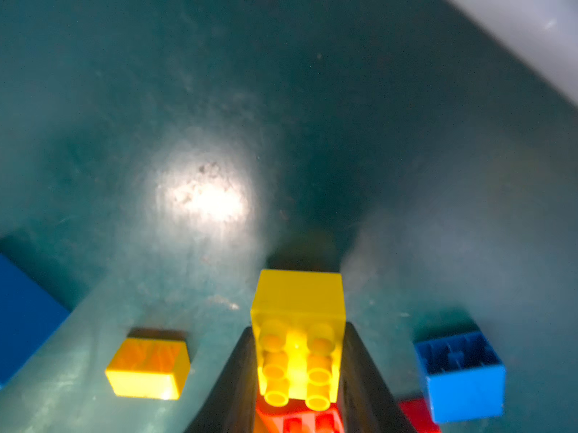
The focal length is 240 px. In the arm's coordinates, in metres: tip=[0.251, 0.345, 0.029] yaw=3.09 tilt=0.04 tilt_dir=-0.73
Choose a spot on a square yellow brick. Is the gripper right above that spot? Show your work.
Square yellow brick: pixel (147, 372)
Where the gripper would land: (290, 348)
Offset right in the image ≈ -0.065 m
Offset up in the image ≈ -0.022 m
Image right, in the arm's axes = (cos(yaw), sin(yaw)) = (cos(3.09), sin(3.09)) = (-0.999, 0.052)
Image up, in the arm's axes = (-sin(yaw), cos(yaw)) = (-0.052, -0.999)
Move = offset right × image right + offset up × image up = -0.065 × (-0.999, 0.052) + (-0.022) × (-0.052, -0.999) = (0.066, 0.019) m
Goal = tip + move = (0.251, 0.345) + (0.066, 0.019) = (0.317, 0.364) m
Distance to move = √(0.066² + 0.019²) = 0.069 m
Lined up (within 0.02 m)? 0.069 ≥ 0.02, so no
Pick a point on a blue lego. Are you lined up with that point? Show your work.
Blue lego: pixel (3, 316)
Where the gripper would land: (290, 348)
Offset right in the image ≈ -0.113 m
Offset up in the image ≈ 0.010 m
Image right, in the arm's axes = (cos(yaw), sin(yaw)) = (cos(3.09), sin(3.09)) = (-0.999, 0.052)
Image up, in the arm's axes = (-sin(yaw), cos(yaw)) = (-0.052, -0.999)
Move = offset right × image right + offset up × image up = -0.113 × (-0.999, 0.052) + 0.010 × (-0.052, -0.999) = (0.112, -0.016) m
Goal = tip + move = (0.251, 0.345) + (0.112, -0.016) = (0.363, 0.329) m
Distance to move = √(0.112² + (-0.016)²) = 0.113 m
Lined up (within 0.02 m)? 0.113 ≥ 0.02, so no
